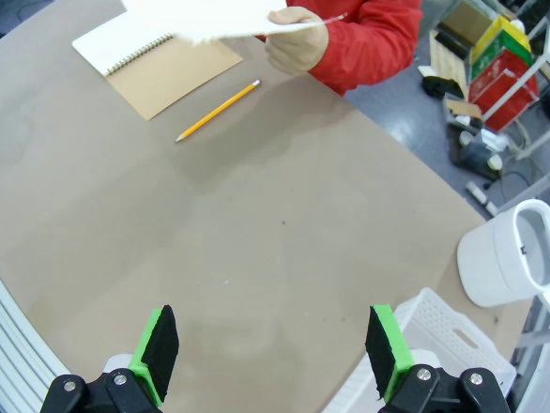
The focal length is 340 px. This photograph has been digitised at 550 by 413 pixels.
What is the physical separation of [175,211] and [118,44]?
0.361 metres

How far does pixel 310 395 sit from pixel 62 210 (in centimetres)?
41.9

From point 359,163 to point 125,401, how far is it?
19.53 inches

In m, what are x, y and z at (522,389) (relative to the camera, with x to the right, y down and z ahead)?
(1.254, 0.911, 1.216)

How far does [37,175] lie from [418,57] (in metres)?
2.296

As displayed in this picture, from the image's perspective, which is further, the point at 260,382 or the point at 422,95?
the point at 422,95

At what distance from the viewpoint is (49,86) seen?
19.46 inches

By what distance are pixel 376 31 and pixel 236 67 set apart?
0.815 ft

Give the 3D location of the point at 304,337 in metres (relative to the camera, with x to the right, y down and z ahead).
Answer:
(0.037, 0.166, 0.410)

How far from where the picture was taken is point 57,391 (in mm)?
75

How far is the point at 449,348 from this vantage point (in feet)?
1.371

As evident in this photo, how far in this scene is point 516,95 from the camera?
1565 mm

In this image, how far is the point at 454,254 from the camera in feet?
1.614

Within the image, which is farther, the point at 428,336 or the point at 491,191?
the point at 491,191

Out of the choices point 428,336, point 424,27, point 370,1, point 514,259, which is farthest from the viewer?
point 424,27

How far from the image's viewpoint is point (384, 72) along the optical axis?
0.519m

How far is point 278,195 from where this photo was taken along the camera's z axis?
0.481 meters

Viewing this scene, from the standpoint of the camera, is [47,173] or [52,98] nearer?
[47,173]

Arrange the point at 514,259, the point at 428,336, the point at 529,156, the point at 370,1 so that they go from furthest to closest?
1. the point at 529,156
2. the point at 370,1
3. the point at 428,336
4. the point at 514,259

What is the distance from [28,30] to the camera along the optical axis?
0.544 m

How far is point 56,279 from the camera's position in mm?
384

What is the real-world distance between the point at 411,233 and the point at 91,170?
0.489 meters

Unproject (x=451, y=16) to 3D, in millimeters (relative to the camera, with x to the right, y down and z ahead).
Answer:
(1335, -1461, 2070)
